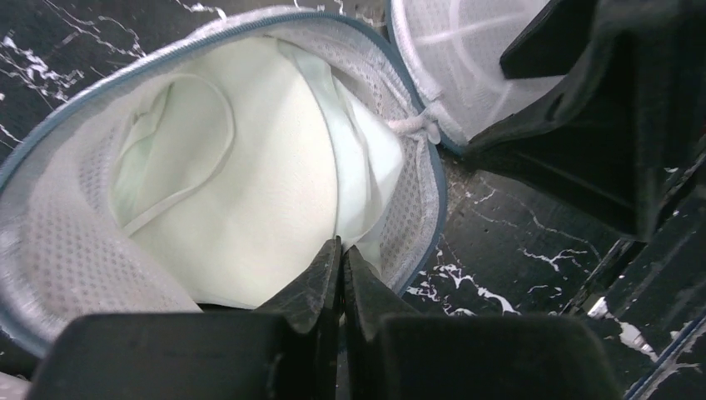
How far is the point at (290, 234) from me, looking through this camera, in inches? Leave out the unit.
7.0
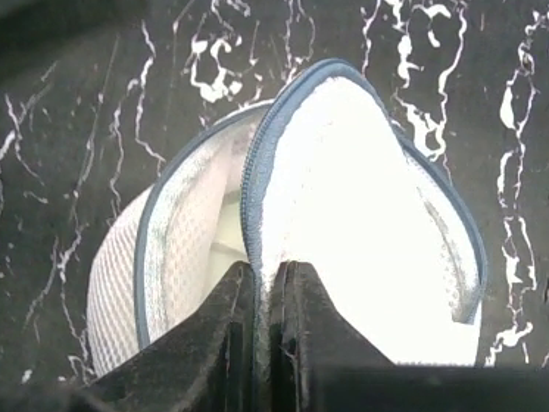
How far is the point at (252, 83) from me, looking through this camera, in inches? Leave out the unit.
15.2
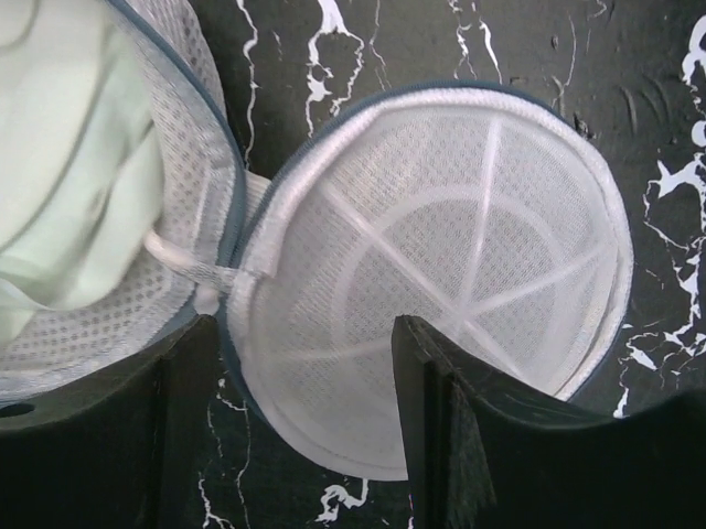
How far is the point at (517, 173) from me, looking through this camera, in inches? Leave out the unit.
6.5
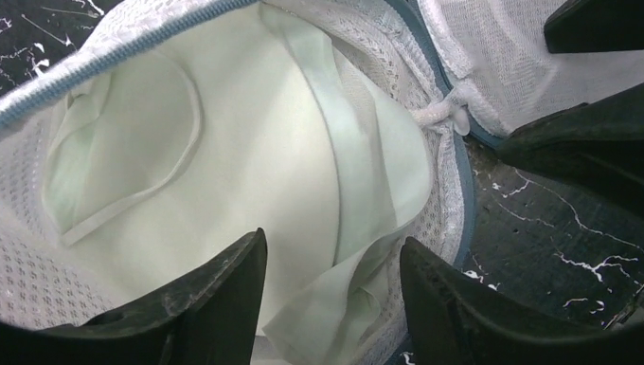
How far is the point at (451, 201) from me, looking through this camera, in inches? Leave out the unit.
6.2
